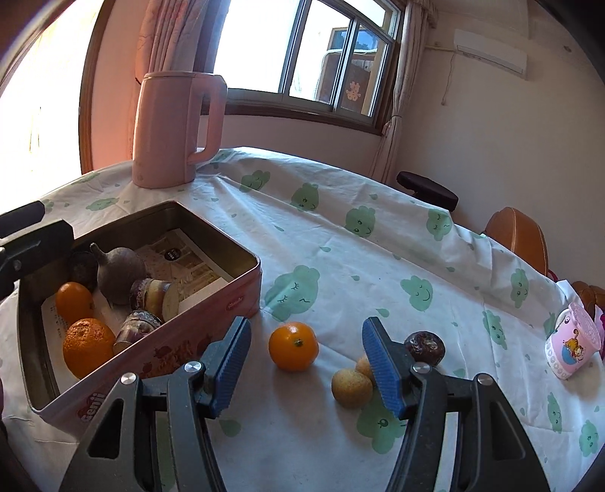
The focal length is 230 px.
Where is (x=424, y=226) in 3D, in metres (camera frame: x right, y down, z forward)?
(0.176, -0.051, 0.309)

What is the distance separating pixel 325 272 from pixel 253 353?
0.389 ft

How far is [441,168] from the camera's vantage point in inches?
74.99

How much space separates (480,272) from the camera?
0.870 feet

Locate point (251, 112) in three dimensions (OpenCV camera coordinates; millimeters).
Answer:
(-292, -810, 1056)

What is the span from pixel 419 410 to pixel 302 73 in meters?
1.724

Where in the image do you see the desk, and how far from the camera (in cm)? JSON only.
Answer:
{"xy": [340, 242], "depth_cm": 29.7}

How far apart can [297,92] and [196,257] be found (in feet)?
5.049

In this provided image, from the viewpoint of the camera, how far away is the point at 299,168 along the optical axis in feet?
1.204

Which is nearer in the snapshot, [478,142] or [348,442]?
[348,442]

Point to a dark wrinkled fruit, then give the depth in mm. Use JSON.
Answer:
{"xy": [424, 347], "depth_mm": 159}

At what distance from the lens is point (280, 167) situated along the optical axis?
14.59 inches

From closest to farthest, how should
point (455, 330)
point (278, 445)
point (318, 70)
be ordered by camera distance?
1. point (278, 445)
2. point (455, 330)
3. point (318, 70)

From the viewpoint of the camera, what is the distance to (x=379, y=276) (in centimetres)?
25.6

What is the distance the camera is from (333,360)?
0.529 ft

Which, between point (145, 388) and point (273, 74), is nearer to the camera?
point (145, 388)

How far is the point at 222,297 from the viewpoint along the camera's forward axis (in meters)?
0.138

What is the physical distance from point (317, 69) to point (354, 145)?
753 millimetres

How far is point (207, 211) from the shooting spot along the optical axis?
0.299 m
